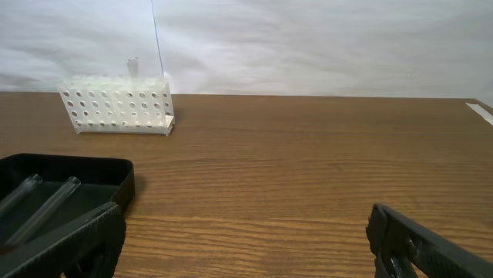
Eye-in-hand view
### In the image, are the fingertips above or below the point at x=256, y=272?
above

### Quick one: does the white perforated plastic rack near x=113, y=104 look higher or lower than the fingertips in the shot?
higher

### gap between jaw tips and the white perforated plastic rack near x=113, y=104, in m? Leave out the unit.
0.429

